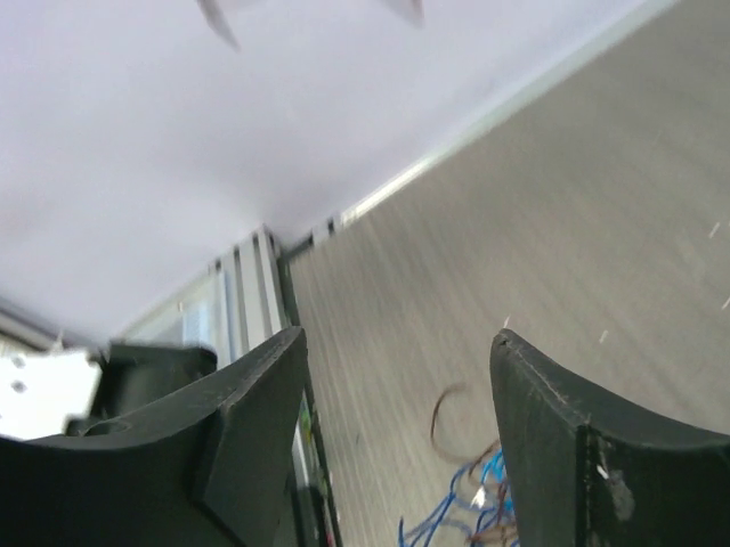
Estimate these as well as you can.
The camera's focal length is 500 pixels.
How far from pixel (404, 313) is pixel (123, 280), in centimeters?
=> Approx. 38.8 cm
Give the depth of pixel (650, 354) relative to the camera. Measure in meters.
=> Approx. 0.282 m
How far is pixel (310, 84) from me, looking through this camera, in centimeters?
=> Approx. 52.8 cm
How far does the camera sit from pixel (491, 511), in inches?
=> Approx. 11.2 in
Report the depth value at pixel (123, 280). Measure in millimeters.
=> Approx. 624 mm
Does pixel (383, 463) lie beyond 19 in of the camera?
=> No
